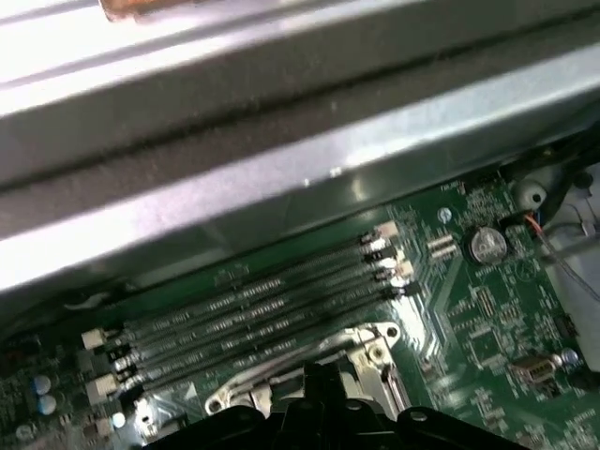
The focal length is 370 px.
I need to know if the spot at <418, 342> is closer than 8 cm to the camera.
No
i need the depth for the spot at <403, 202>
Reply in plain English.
That's 20.3 cm.
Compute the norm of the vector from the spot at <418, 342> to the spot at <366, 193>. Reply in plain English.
I get 8.6 cm.
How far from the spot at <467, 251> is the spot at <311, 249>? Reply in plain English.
Around 8.5 cm.
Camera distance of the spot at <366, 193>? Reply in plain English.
Close to 16.4 cm.
